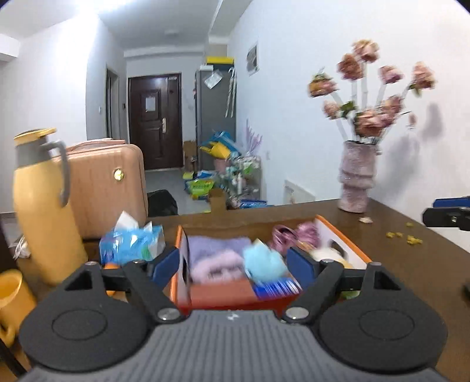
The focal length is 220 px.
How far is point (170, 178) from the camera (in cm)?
397.0
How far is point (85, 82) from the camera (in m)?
1.927
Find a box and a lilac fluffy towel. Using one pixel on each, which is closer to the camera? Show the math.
Box: at (330, 236), depth ≈ 44.8 cm
Lilac fluffy towel: at (224, 267), depth ≈ 36.8 cm
Depths: 36.8 < 44.8
Closer: lilac fluffy towel
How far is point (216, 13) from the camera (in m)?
2.221
